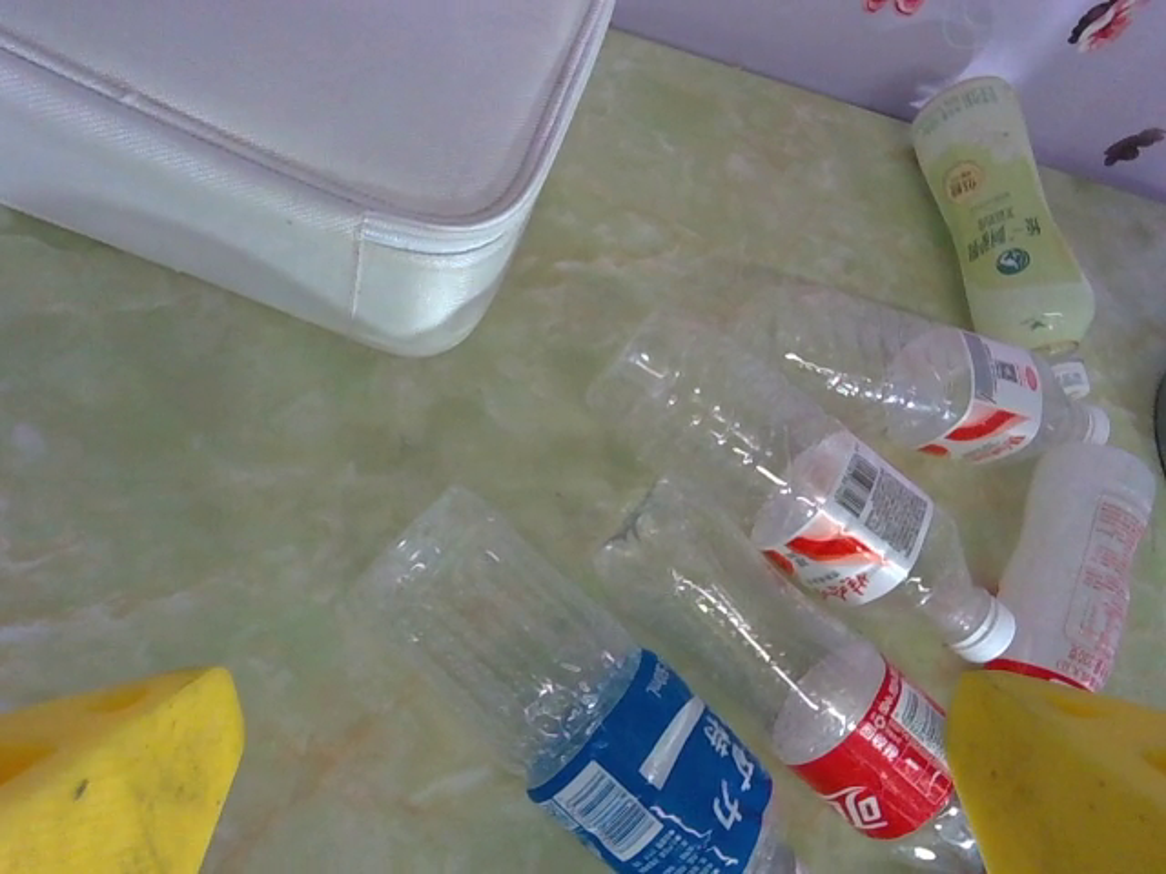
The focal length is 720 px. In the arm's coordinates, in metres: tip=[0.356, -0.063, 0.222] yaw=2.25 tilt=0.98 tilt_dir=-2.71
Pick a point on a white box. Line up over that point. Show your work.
White box: at (337, 162)
Going straight down, the gripper lands at: (408, 720)
Error right in the image ≈ -0.055 m
Error up in the image ≈ 0.174 m
Image right, in the arm's axes = (cos(yaw), sin(yaw)) = (cos(2.25), sin(2.25)) = (-0.628, 0.778)
Image up, in the arm's axes = (-sin(yaw), cos(yaw)) = (-0.778, -0.628)
Move = error right × image right + error up × image up = -0.055 × (-0.628, 0.778) + 0.174 × (-0.778, -0.628) = (-0.101, -0.152) m
Goal = tip + move = (0.356, -0.063) + (-0.101, -0.152) = (0.255, -0.215) m
Length of the move = √((-0.101)² + (-0.152)²) = 0.182 m
Already lined up (within 0.02 m)? 0.182 ≥ 0.02, so no
